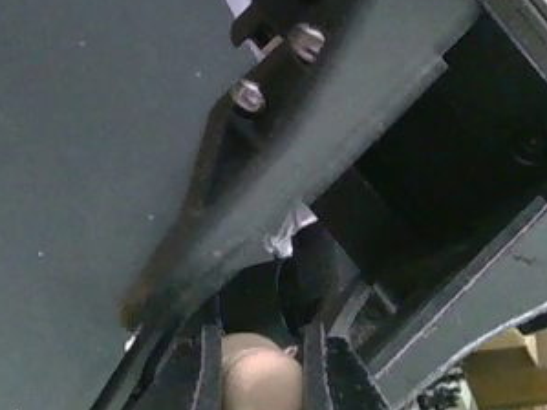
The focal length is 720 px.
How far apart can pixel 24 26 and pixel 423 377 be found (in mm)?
399

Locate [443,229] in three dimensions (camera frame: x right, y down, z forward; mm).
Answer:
(38, 5, 161)

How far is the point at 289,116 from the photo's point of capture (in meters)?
0.112

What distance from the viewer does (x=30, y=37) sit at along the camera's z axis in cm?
44.1

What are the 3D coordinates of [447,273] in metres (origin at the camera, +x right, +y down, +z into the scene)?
(0.028, 0.011, 0.117)

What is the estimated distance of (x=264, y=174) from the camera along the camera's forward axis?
0.105 metres

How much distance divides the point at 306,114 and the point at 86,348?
1.149 feet

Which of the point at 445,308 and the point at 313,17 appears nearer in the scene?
the point at 445,308

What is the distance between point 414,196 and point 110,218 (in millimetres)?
337

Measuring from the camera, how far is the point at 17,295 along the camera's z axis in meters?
0.390

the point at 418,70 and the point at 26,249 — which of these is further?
the point at 26,249

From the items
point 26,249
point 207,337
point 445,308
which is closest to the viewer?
point 207,337

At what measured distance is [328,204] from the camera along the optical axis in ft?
0.558

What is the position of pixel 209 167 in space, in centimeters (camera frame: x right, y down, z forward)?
(-1.2, -0.7, 13.9)

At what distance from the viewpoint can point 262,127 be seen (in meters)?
0.152

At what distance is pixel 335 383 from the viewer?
0.255 ft

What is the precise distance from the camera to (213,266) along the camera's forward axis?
101 millimetres

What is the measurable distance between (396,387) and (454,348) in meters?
0.011

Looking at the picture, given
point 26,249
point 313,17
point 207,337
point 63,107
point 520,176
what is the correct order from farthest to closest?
point 63,107 → point 26,249 → point 313,17 → point 520,176 → point 207,337

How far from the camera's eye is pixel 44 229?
1.368 ft

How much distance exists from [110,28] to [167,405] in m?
0.481

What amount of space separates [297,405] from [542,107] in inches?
3.05

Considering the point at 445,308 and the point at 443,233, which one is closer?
the point at 445,308
